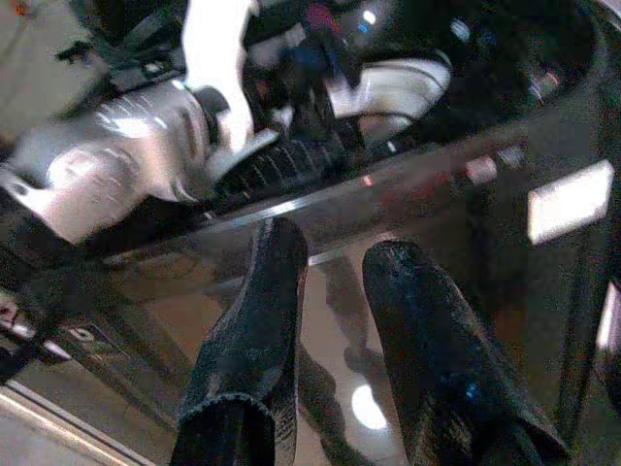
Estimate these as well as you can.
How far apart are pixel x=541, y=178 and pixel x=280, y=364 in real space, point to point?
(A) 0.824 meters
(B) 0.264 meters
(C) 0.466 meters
B
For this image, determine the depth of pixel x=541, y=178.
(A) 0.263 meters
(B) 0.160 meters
A
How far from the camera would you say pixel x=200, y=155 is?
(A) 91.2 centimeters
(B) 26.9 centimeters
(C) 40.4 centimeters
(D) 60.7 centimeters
B
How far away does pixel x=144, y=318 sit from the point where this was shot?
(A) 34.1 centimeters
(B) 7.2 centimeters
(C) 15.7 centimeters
A
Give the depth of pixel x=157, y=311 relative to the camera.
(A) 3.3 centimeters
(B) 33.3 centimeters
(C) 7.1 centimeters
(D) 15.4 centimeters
B
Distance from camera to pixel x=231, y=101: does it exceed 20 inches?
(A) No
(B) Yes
A
